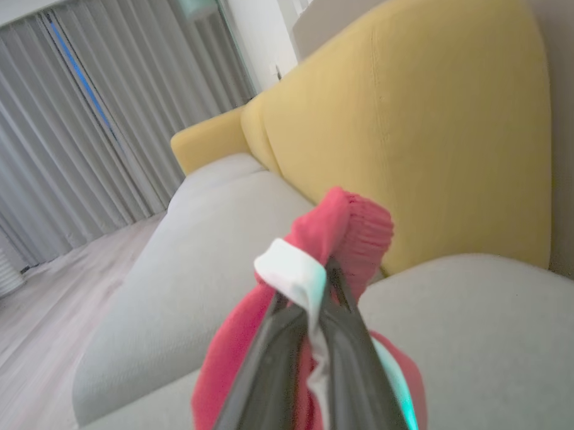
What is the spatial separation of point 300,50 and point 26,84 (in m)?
2.821

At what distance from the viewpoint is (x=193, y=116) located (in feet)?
10.894

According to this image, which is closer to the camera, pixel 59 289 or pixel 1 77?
pixel 59 289

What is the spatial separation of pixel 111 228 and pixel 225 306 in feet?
11.164

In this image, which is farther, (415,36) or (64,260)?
(64,260)

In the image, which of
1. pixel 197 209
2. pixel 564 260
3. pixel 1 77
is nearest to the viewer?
pixel 564 260

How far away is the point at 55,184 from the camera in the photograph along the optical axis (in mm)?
3210

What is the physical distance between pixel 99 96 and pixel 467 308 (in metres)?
3.641

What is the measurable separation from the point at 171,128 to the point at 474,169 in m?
3.302

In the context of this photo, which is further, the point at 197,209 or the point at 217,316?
the point at 197,209

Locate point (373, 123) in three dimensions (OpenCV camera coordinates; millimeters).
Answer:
(120, -126, 435)

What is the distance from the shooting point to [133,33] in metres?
3.066

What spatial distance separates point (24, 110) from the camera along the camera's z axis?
9.884 ft

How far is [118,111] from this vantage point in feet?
10.457

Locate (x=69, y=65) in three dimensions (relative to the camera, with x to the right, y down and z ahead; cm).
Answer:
(-197.1, -135.4, 302.4)

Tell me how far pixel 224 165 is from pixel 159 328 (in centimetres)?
165.1

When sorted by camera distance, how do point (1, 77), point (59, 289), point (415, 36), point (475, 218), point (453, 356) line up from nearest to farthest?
point (453, 356)
point (415, 36)
point (475, 218)
point (59, 289)
point (1, 77)

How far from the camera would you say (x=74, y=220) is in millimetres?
3327

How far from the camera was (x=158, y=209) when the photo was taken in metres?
3.458

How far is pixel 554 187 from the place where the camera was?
1.652 ft

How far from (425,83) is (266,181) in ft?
2.875

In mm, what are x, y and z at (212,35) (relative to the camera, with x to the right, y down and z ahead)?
(-709, -1724, 3182)

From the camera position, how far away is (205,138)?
2.585m
